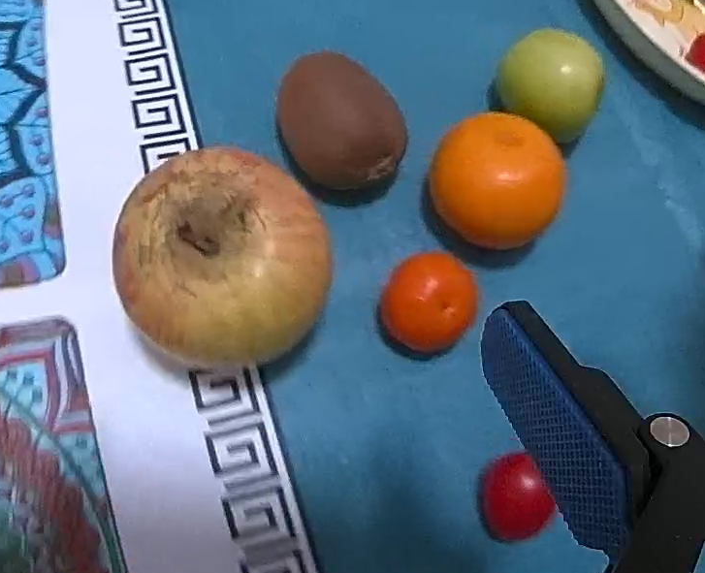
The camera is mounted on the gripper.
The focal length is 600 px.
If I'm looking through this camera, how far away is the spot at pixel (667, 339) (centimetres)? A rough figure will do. 27 centimetres
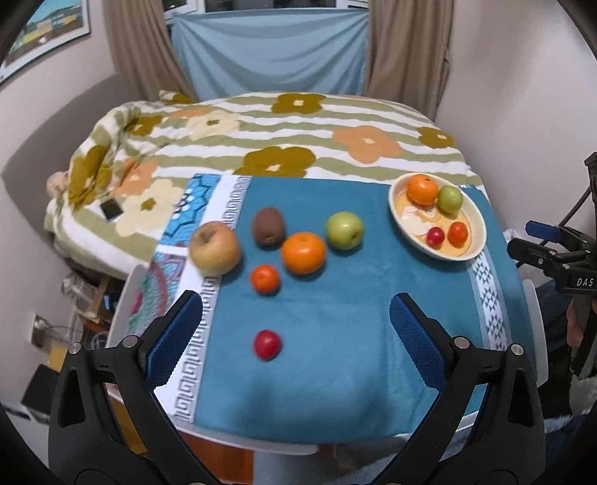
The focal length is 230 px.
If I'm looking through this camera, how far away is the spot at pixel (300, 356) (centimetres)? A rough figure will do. 24 centimetres
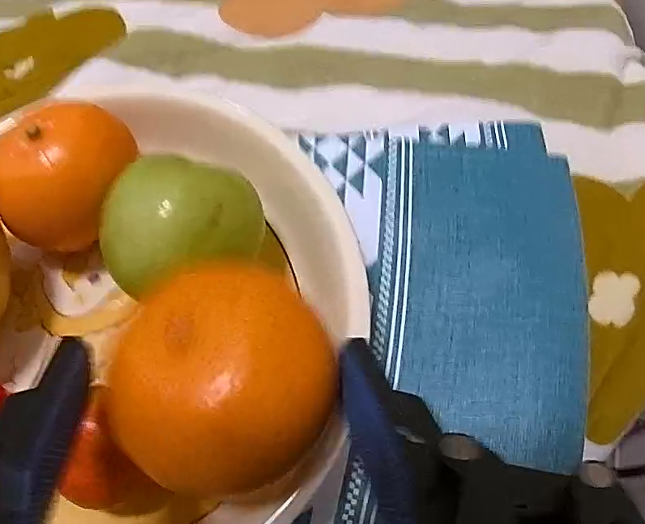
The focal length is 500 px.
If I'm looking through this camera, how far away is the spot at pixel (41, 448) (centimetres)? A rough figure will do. 7 centimetres
